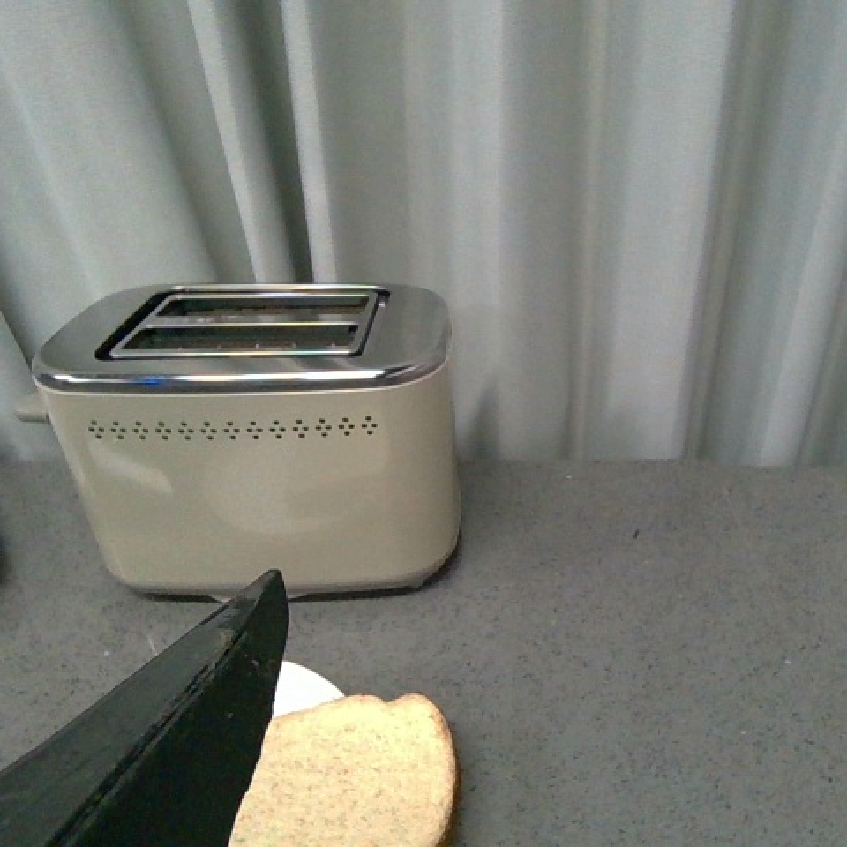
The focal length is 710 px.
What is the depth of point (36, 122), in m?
0.505
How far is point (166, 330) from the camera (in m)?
0.454
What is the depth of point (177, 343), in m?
0.437
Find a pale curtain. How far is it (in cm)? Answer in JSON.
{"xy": [680, 212], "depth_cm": 53.9}
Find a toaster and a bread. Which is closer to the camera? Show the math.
Toaster: at (258, 459), depth ≈ 42.5 cm
Bread: at (353, 768), depth ≈ 35.6 cm
Comparison: 35.6 < 42.5
Closer: bread
